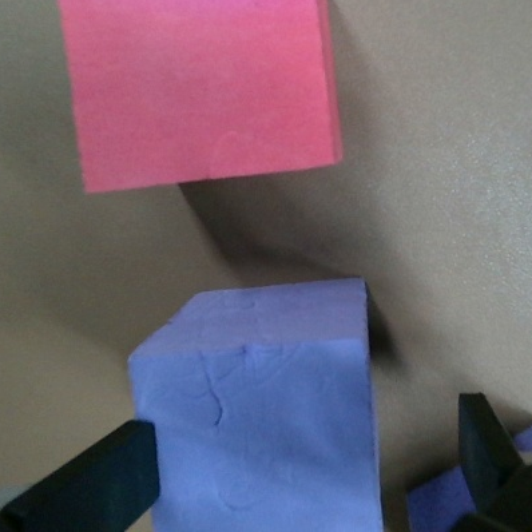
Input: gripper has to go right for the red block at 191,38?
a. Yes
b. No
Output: b
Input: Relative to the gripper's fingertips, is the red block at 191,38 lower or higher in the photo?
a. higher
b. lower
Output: a
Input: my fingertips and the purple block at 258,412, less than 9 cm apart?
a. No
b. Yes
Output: b
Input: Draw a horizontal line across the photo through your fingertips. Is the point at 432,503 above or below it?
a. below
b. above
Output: a
